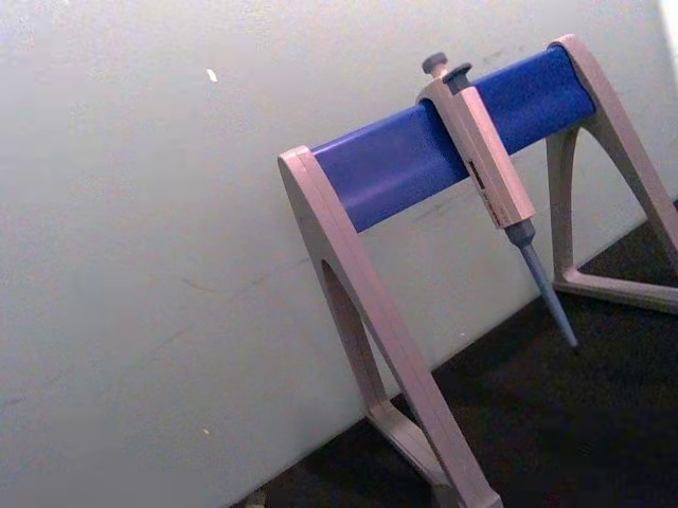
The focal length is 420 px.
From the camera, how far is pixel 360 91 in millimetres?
391

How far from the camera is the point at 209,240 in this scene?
1.214 feet

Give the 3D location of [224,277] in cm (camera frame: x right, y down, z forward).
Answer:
(-10.5, 2.7, 37.5)

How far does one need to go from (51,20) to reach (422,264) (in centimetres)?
38.5

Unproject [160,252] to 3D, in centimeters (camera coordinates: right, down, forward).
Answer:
(-15.7, 0.4, 36.2)

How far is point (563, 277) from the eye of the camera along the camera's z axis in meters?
0.405

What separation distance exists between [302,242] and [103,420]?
233mm

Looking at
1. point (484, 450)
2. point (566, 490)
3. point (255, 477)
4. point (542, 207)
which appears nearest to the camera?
point (566, 490)

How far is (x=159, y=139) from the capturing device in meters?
0.356

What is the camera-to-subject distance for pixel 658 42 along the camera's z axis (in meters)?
0.490

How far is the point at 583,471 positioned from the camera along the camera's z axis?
254 millimetres

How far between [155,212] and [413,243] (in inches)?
9.55

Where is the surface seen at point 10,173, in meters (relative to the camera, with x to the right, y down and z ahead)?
(-0.266, -0.060, 0.332)

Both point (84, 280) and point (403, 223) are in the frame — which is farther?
point (403, 223)

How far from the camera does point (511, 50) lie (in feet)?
1.409

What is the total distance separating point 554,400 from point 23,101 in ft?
1.561

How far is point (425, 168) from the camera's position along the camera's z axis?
0.760ft

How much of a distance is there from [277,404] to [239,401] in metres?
0.035

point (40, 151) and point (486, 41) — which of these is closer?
point (40, 151)

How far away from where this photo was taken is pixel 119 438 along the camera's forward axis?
0.363 m

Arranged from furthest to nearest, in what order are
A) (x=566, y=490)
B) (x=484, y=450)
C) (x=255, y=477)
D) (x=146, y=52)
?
(x=255, y=477) → (x=146, y=52) → (x=484, y=450) → (x=566, y=490)

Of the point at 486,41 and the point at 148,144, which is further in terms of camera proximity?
the point at 486,41

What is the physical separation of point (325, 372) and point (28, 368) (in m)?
0.257
